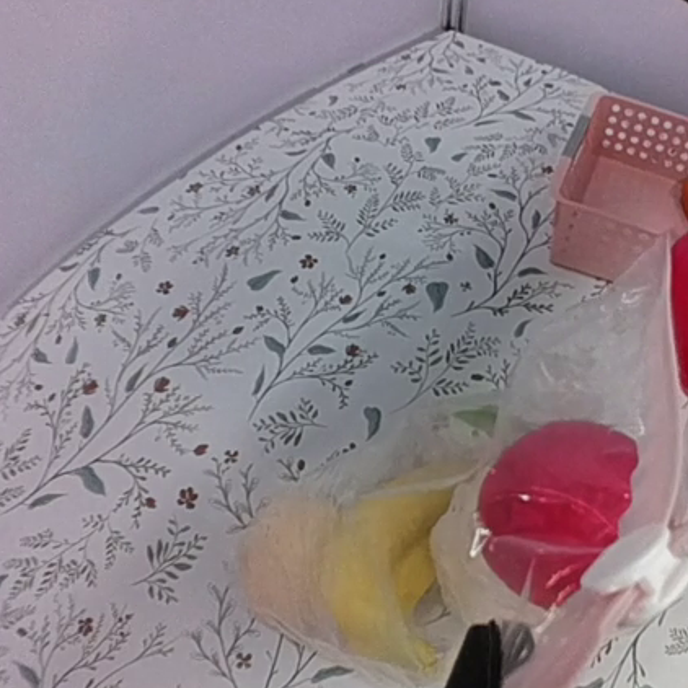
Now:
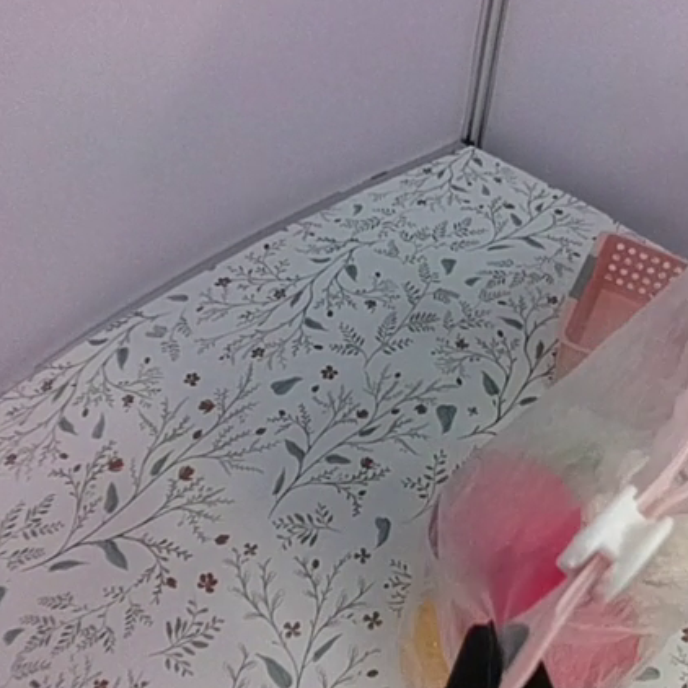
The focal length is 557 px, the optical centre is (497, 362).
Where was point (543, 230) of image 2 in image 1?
[533, 103]
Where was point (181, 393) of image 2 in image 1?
[154, 304]
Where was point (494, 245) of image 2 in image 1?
[481, 121]
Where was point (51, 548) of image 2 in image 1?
[30, 484]
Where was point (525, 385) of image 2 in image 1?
[523, 256]
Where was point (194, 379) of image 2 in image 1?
[167, 287]
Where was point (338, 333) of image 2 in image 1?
[317, 221]
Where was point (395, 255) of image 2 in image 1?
[375, 139]
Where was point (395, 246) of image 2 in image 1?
[374, 131]
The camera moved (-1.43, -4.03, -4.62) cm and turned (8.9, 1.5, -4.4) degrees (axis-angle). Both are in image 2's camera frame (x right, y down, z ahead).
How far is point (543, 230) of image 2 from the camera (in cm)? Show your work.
In image 1: (533, 103)
Lens distortion: too large to triangulate
Estimated depth ≈ 75.5 cm
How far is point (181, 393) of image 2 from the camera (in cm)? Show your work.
In image 1: (154, 304)
Lens distortion: too large to triangulate
Estimated depth ≈ 48.5 cm
